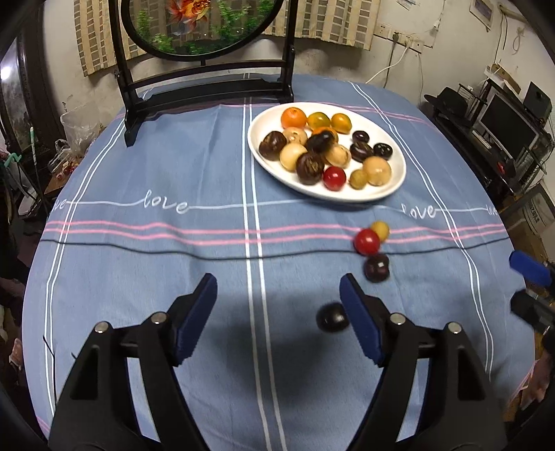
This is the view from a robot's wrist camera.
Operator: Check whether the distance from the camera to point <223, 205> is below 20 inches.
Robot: yep
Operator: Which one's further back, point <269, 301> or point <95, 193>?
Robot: point <95, 193>
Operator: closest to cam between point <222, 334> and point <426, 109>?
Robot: point <222, 334>
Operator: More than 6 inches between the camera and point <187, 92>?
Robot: yep
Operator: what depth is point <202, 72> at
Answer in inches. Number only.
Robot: 12.9
